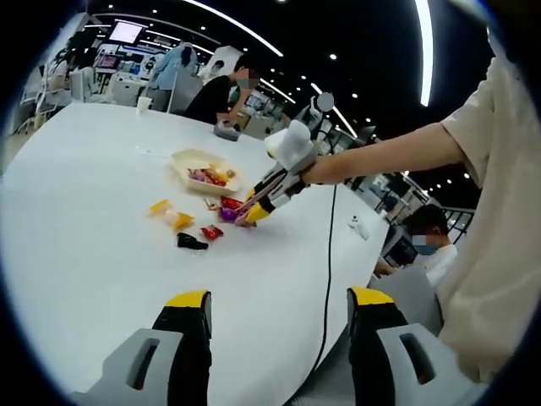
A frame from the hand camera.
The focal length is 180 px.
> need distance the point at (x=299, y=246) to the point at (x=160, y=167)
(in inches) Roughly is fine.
16
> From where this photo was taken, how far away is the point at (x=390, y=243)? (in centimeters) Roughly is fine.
264
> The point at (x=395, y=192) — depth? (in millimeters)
3624
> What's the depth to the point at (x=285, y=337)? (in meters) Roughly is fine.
0.20
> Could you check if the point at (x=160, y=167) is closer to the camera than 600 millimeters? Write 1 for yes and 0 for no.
1
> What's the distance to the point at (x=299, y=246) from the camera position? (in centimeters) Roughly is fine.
42
